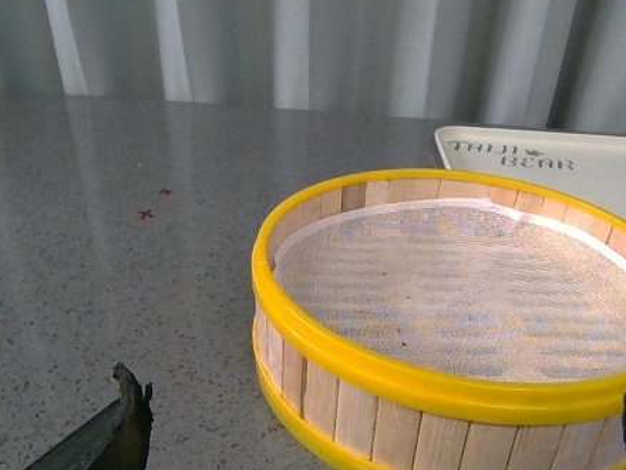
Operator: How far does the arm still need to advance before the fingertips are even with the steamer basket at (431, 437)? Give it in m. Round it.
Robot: 0.08 m
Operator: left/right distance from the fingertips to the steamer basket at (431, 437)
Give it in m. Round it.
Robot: 0.03 m right
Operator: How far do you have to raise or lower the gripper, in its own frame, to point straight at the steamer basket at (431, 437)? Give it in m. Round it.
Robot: 0.09 m down
